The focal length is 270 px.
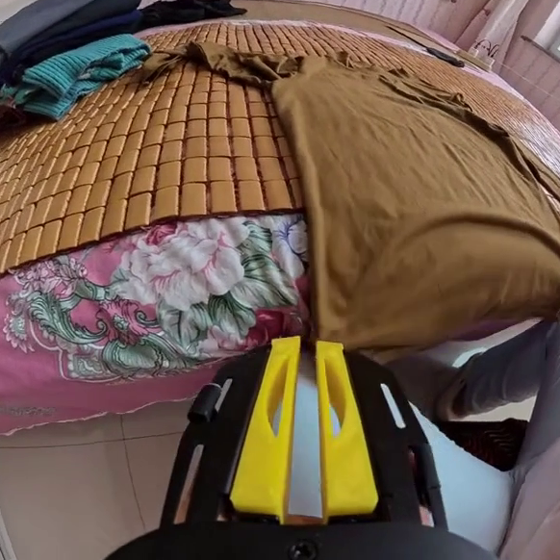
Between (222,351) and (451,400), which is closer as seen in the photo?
(222,351)

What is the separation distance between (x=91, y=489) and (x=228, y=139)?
0.886 metres

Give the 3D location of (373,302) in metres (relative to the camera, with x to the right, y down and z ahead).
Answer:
(0.083, 0.018, 0.231)

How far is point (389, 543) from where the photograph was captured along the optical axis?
0.111 ft

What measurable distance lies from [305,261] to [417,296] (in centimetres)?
11.4

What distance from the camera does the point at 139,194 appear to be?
0.809 ft

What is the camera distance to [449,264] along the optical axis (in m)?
0.245

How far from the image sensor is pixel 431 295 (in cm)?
24.2

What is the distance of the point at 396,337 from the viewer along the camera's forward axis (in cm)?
23.4

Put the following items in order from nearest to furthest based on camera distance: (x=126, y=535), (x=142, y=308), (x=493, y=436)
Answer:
(x=142, y=308) → (x=493, y=436) → (x=126, y=535)

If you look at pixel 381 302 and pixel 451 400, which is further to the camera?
pixel 451 400

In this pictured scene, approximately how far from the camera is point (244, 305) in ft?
0.718

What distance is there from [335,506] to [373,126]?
41.1 centimetres

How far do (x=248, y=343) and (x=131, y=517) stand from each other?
28.75 inches

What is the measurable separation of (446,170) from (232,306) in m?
0.325

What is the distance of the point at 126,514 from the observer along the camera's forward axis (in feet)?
1.593

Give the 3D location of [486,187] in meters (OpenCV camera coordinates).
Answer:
(0.286, -0.151, 0.312)

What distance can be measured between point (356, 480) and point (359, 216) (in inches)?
9.11

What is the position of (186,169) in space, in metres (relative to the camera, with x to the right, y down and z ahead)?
(-0.095, -0.113, 0.261)

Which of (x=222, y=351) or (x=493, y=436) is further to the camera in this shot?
(x=493, y=436)

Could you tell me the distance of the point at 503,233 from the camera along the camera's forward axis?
0.272 m

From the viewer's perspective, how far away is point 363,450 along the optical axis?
2.47 inches

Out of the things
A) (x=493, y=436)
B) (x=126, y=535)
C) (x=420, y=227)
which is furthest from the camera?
(x=126, y=535)
